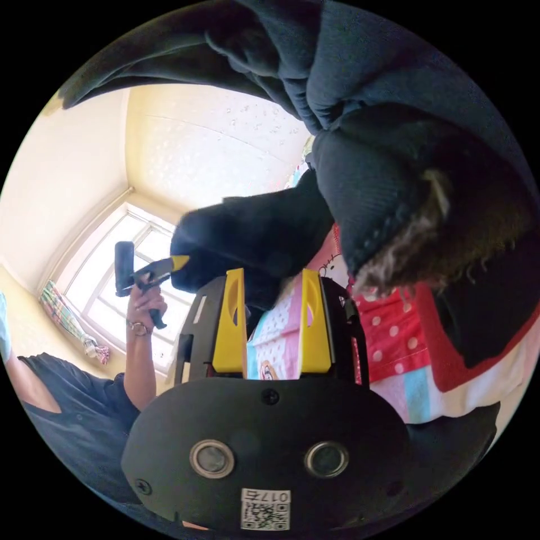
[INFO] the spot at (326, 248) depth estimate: 24.1 cm
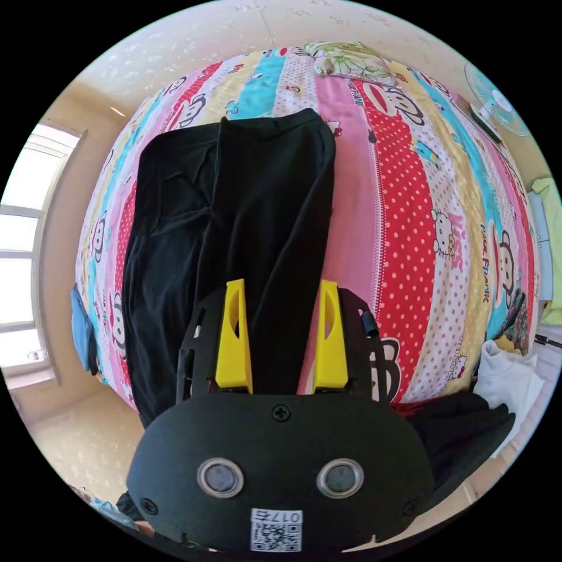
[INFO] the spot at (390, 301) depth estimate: 20.9 cm
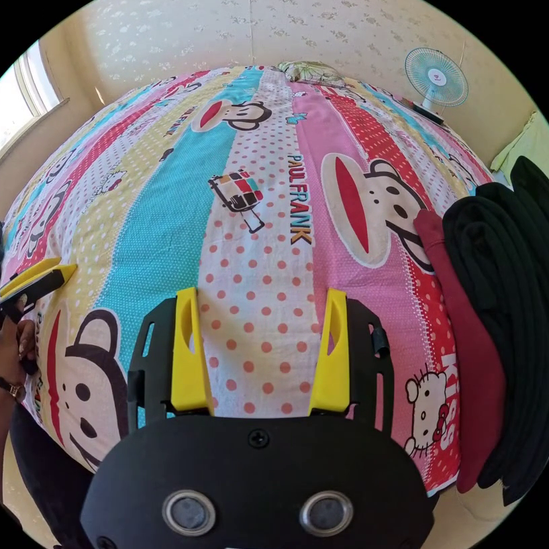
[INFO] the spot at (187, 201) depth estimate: 18.3 cm
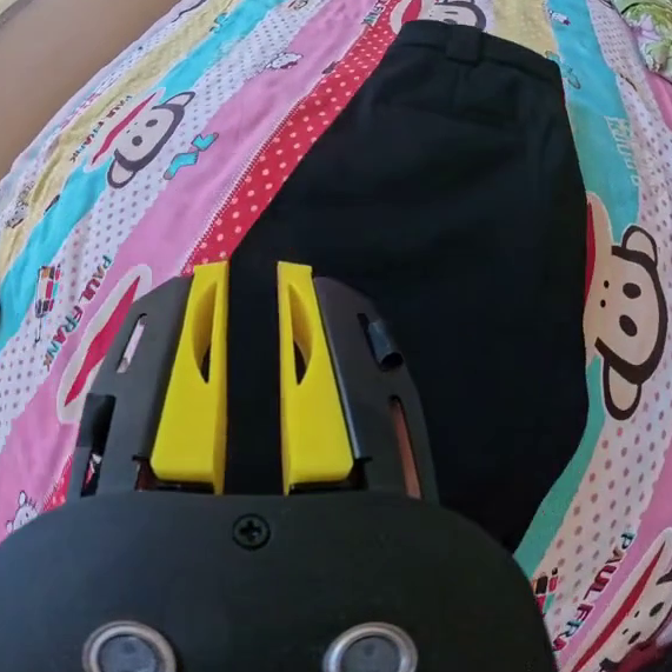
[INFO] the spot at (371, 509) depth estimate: 5.6 cm
